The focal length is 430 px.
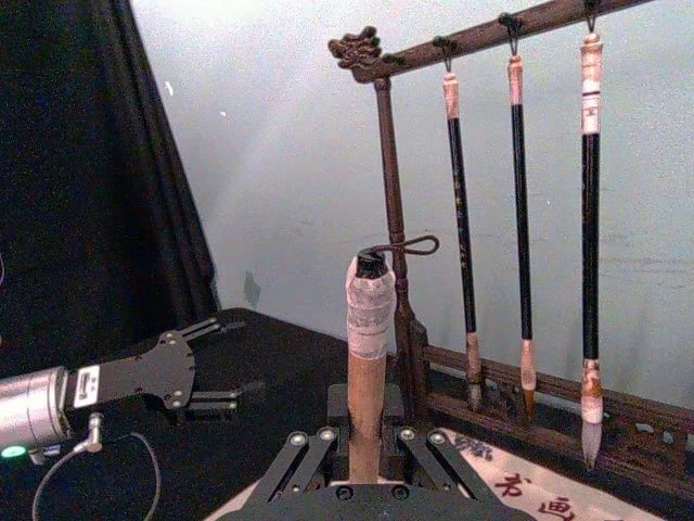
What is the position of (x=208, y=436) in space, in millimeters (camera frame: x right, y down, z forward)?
(-153, 198, 478)

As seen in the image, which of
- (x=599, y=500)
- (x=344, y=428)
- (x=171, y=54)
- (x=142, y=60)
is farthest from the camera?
(x=142, y=60)

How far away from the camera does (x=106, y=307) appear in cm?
85.6

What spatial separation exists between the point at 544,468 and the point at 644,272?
0.591 ft

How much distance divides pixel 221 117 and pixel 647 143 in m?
0.62

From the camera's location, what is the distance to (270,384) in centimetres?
56.7

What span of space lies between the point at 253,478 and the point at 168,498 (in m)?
0.08

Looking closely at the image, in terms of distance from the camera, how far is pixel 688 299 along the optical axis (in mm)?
327

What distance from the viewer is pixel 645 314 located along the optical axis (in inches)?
13.83

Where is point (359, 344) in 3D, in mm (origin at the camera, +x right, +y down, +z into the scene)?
(4, 24, 125)

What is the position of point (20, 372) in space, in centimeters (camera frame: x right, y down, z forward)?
(-59.7, 20.6, 77.9)

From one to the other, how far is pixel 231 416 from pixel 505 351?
0.29m

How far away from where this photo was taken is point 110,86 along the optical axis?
827 mm

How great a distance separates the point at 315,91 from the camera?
21.88 inches

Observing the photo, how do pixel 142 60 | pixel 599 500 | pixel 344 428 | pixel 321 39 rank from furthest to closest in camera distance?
pixel 142 60 → pixel 321 39 → pixel 599 500 → pixel 344 428

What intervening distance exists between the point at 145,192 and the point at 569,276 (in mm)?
791

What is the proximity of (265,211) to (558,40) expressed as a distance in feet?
1.64

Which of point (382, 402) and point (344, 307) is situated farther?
point (344, 307)

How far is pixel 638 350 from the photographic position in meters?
0.36

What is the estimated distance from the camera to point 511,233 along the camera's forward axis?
1.367 ft

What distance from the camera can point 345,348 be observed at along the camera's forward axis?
63.0cm

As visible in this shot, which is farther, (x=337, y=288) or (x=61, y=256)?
(x=61, y=256)

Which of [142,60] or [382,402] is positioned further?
[142,60]
